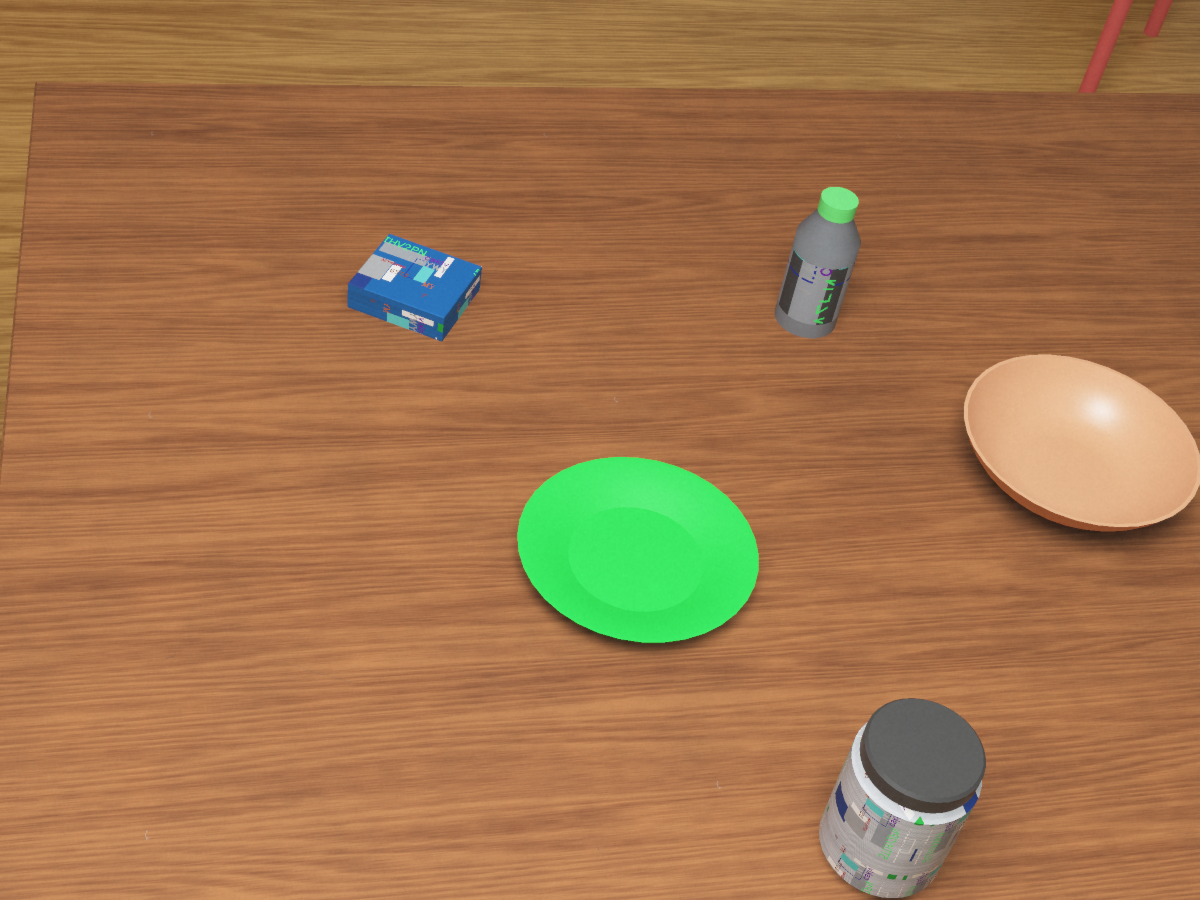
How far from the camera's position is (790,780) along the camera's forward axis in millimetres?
1046

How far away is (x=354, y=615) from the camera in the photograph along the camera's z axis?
42.97 inches

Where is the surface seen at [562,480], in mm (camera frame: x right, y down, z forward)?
(-27, 22, 1180)

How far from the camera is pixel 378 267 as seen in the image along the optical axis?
1.304 metres

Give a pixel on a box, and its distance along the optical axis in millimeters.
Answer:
(414, 287), 1293 millimeters

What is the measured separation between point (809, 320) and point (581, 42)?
1.559 meters

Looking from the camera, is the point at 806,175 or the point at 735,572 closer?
the point at 735,572

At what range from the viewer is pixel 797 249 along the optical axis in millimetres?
1308

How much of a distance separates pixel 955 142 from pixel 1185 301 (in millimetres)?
276

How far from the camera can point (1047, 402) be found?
4.308ft

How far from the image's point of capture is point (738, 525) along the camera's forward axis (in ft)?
3.847

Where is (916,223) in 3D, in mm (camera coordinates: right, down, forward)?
(289, -206, 1487)

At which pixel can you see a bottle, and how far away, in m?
(820,266), 1.300 m

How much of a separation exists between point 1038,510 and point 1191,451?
152 millimetres

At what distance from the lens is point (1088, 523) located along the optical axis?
118.2 cm

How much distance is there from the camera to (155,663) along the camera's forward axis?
1.044m

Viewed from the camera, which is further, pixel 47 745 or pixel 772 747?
pixel 772 747

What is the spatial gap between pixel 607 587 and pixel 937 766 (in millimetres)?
287

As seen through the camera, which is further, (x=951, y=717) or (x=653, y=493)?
(x=653, y=493)
